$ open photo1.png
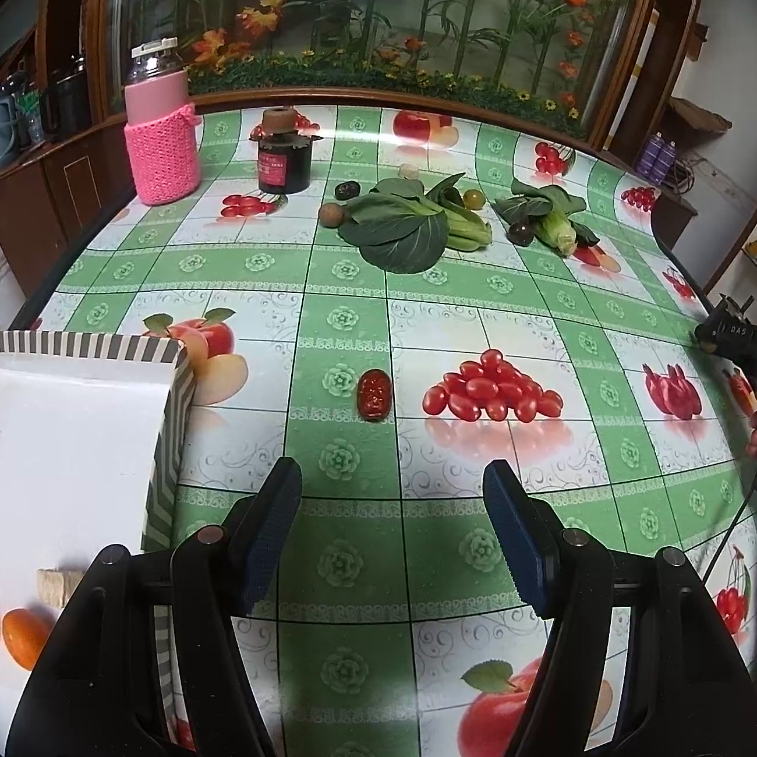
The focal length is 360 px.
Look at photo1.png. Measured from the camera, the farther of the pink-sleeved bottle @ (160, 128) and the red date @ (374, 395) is the pink-sleeved bottle.
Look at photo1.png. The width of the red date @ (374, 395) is 2 cm.
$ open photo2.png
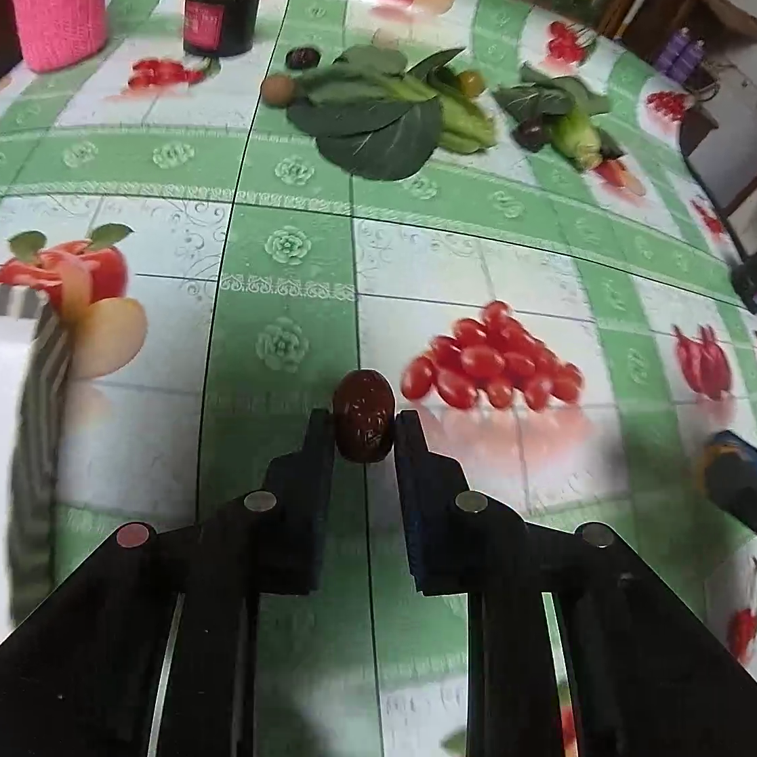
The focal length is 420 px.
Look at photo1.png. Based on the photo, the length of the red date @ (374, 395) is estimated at 3 cm.
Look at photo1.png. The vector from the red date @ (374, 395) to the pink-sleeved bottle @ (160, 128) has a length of 33 cm.
